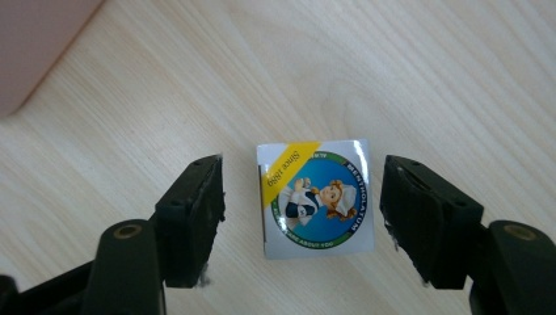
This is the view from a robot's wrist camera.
[request] Where in the image do you see the blue round Mentholatum label, and how far from the camera (in inches)? Don't guess: give can't see it if it isn't shown.
[reply] [315, 197], 7 in
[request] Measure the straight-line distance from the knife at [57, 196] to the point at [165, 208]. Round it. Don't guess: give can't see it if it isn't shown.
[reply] can't see it
[request] Camera distance of the point at [387, 232]? Round it.
[reply] approx. 7 in
